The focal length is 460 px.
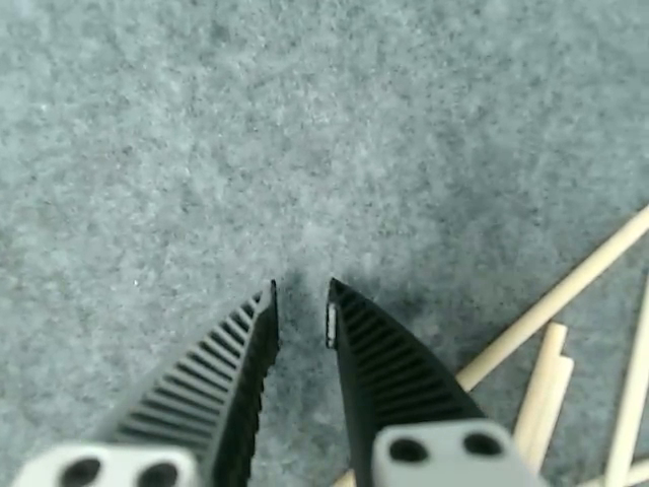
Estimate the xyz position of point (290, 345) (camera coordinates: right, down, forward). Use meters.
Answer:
(-0.008, 0.033, 0.143)

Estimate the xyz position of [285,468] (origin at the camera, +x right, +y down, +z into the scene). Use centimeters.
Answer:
(-1.0, 7.1, 14.4)

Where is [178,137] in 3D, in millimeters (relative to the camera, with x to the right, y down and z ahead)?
(-41, -30, 137)

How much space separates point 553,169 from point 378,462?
0.378ft

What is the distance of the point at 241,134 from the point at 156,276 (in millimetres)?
50

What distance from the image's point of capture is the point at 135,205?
0.449ft

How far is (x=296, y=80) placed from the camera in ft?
0.46

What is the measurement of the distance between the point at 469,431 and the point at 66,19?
0.15 metres

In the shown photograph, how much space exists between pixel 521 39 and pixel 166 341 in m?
0.14

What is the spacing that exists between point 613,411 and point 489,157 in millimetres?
94

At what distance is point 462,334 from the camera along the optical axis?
0.484ft

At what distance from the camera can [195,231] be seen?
0.14 m

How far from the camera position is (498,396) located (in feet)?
0.49

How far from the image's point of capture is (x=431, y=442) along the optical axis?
0.08 m

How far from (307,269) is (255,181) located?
0.03m

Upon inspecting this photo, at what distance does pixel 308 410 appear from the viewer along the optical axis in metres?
0.14

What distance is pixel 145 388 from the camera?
9.0 centimetres

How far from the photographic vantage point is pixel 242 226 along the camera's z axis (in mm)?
140
